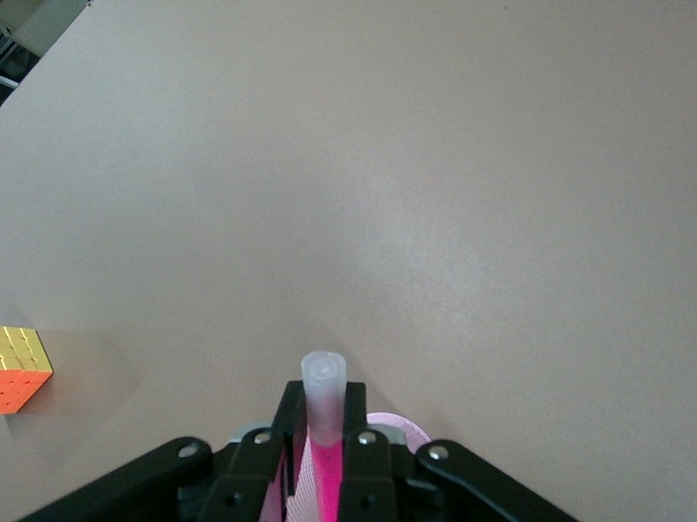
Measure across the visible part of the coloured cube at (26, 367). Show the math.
Physical span ≈ 7.1 cm
Edge pixels: (26, 328), (26, 401)
Span in the image = 401 − 328 = 73 px
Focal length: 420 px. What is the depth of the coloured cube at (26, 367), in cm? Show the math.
Depth = focal length × physical span ÷ span in the image = 420 × 7.1 ÷ 73 = 40.8 cm
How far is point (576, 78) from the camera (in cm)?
29.8
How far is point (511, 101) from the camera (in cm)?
31.1
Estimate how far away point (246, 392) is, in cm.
33.2
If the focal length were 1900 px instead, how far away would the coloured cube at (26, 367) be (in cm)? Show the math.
Depth = focal length × physical span ÷ span in the image = 1900 × 7.1 ÷ 73 = 184.8 cm
